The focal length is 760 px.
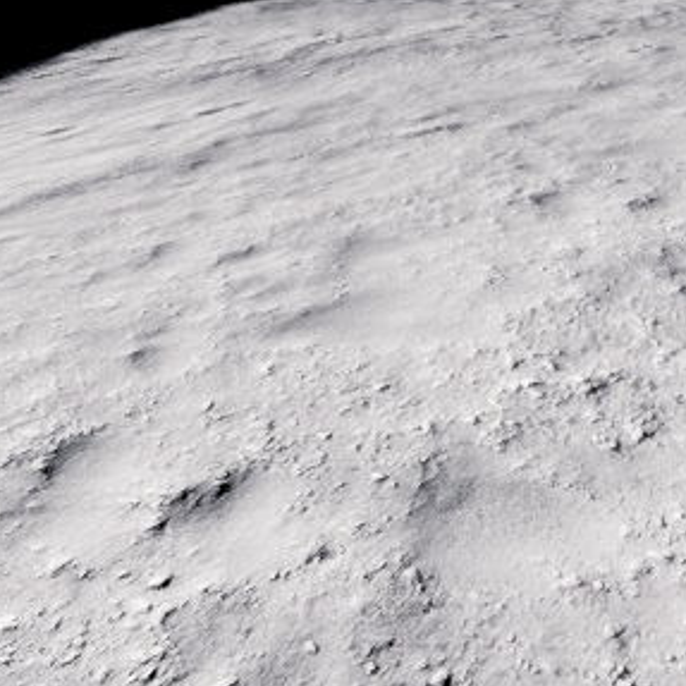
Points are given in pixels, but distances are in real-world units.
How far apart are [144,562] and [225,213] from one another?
631cm

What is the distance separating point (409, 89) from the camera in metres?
15.3

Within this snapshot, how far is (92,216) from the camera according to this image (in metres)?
9.99

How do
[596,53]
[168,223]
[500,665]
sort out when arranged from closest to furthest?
[500,665] → [168,223] → [596,53]

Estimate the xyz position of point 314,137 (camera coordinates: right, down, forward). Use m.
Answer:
(-0.51, -3.52, 12.64)

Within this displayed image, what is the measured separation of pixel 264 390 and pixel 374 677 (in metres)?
2.38

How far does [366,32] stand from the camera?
2406 cm

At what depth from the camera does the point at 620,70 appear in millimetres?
15011

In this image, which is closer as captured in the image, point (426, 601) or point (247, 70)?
point (426, 601)

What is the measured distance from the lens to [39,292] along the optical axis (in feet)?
24.3

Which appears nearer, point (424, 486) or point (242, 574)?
point (242, 574)

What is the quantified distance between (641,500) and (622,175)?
6.02 metres

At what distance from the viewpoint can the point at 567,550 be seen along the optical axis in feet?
11.5

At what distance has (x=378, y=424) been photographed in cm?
455

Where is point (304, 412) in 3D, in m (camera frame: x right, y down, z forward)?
(-0.25, 0.40, 4.76)

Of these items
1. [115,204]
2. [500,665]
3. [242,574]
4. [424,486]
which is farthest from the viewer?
[115,204]

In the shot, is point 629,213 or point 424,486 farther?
point 629,213

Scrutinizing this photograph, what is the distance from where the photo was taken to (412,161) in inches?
416

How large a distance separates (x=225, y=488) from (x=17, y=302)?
415 centimetres

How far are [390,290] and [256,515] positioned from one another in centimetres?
301

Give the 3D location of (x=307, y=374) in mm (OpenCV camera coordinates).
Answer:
(-258, 185, 5227)

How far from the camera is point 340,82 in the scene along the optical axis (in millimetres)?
17098

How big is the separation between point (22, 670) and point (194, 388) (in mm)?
2320
